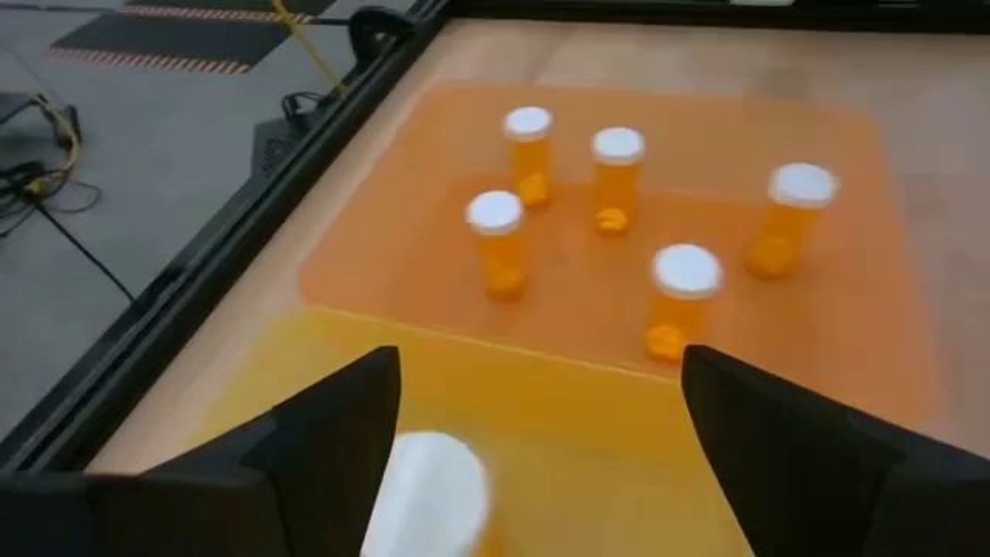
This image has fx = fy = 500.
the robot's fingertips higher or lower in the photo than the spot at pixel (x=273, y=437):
Higher.
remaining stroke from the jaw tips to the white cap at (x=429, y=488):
30 millimetres.
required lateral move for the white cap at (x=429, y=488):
Left.
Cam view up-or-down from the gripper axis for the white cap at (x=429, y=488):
Down.
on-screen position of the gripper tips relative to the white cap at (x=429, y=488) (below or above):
Above.
